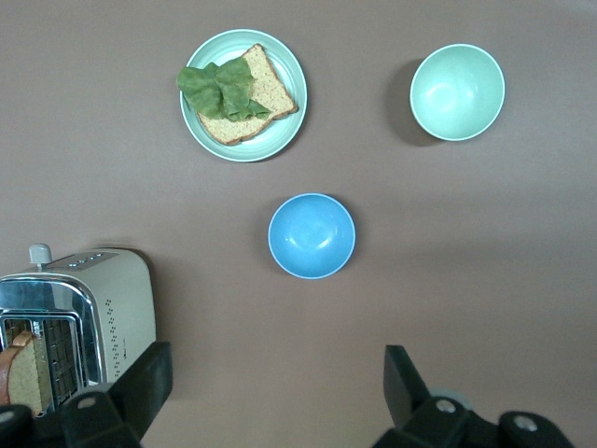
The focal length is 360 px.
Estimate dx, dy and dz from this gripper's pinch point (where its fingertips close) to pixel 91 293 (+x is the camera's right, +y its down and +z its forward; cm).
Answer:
(-26.5, 2.4, 30.8)

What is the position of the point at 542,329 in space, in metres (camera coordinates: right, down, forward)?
(0.415, 0.174, 0.617)

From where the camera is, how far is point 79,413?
0.327 feet

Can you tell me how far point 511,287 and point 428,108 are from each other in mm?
332

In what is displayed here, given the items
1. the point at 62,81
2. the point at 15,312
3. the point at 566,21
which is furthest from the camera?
the point at 62,81

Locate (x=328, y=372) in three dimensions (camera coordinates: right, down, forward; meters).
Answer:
(0.049, 0.260, 0.647)

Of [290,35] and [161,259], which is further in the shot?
[161,259]

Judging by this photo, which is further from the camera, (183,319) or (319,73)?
(183,319)

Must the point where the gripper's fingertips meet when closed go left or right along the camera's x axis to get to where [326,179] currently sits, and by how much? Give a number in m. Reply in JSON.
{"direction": "right", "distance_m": 0.053}

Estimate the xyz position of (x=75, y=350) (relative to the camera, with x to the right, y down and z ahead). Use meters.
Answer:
(-0.303, 0.164, 0.479)

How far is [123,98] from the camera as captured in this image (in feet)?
1.948

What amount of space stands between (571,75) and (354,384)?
0.619 m

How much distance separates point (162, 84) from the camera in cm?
58.8

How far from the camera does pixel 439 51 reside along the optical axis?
520mm

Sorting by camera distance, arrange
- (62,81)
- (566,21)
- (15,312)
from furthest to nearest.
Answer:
1. (62,81)
2. (566,21)
3. (15,312)

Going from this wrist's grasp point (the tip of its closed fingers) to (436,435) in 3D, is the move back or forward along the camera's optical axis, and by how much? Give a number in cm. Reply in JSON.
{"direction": "back", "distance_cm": 7.2}

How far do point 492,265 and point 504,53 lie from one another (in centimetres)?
33.9

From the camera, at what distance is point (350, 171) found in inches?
23.54

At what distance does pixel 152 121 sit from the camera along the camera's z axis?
59.8cm

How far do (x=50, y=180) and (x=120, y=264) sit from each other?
0.691ft

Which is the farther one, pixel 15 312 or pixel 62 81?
pixel 62 81

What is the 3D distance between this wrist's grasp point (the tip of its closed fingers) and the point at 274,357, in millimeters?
515

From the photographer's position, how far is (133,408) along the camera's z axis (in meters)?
0.118

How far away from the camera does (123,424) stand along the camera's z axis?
3.54 inches

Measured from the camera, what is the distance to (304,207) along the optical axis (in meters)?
0.599

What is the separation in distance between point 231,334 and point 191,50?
1.588 feet

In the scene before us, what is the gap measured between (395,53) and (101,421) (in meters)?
0.608
